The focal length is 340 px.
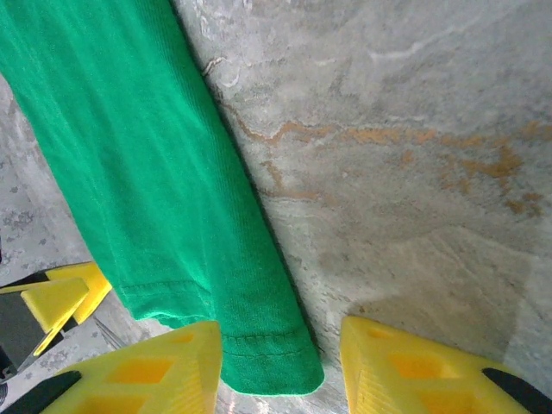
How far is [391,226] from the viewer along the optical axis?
0.070m

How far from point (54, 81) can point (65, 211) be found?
0.251 metres

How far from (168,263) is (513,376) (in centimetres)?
14.3

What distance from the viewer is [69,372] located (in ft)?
0.214

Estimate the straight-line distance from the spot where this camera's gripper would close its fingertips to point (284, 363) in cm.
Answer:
1.9

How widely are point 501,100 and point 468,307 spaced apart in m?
0.040

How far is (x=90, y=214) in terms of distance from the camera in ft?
0.773

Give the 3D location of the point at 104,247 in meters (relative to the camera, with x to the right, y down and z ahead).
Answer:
(-0.125, 0.029, 0.242)

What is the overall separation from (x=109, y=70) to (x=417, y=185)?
4.82 inches

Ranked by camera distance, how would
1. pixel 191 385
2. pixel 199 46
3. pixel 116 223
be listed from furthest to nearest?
pixel 116 223 → pixel 199 46 → pixel 191 385

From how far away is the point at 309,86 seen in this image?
7.0cm

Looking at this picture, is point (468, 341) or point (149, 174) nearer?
point (468, 341)

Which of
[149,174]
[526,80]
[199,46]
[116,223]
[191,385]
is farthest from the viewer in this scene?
[116,223]

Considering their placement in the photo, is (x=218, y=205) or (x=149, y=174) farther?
(x=149, y=174)

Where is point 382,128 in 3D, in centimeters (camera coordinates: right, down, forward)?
(2.0, -1.5, 6.3)

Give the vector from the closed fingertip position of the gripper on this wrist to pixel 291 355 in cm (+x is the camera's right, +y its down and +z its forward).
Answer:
(0.3, 1.1, 1.2)

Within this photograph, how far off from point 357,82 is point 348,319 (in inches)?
2.28

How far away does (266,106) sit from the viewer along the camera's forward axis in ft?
0.268

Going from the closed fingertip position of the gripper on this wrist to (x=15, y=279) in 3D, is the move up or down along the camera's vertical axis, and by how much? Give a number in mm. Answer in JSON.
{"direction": "down", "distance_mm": 104}

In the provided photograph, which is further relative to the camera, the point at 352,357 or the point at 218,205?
the point at 218,205

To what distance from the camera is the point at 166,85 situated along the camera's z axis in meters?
0.101

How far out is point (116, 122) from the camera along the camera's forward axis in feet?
0.471

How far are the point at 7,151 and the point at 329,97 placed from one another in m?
0.655

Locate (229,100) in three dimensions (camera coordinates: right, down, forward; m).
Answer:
(-0.013, -0.029, 0.091)

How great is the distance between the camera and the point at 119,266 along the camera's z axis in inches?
7.45

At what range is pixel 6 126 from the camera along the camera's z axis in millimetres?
423

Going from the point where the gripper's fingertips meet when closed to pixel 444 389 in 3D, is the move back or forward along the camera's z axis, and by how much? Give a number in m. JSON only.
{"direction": "back", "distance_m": 0.035}
